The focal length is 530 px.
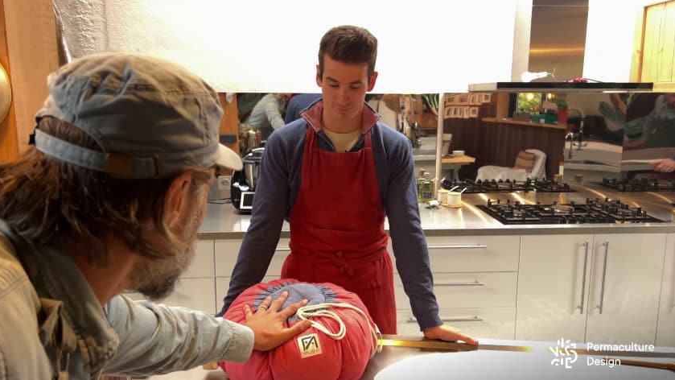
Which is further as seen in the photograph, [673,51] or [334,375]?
[673,51]

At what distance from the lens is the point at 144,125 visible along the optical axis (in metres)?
0.63

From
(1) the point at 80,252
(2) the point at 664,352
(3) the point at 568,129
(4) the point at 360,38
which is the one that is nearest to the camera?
(1) the point at 80,252

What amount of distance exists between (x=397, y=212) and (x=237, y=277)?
0.49 meters

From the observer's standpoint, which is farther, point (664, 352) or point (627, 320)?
point (627, 320)

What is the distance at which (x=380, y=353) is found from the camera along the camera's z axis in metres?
1.15

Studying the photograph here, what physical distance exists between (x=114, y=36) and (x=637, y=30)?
2909 mm

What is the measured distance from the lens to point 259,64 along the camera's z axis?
290 centimetres

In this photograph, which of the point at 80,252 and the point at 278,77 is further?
the point at 278,77

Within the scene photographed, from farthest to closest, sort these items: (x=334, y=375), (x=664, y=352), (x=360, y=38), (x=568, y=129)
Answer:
(x=568, y=129)
(x=360, y=38)
(x=664, y=352)
(x=334, y=375)

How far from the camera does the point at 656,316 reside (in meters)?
2.64

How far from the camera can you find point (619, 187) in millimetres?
3072

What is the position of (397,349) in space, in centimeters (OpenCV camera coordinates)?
(13, 35, 118)

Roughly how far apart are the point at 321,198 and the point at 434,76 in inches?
65.4

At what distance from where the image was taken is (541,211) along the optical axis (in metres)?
2.73

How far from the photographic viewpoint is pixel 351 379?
101cm

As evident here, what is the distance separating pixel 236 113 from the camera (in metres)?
2.89

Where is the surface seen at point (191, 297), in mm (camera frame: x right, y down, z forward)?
(-675, 498, 2459)

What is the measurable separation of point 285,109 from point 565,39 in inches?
62.2

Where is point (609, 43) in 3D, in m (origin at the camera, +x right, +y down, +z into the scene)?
(1.58, -0.85, 3.08)

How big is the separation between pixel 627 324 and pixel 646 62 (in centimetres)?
148

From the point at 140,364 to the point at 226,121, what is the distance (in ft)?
6.89

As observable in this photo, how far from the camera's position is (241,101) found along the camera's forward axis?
2878mm
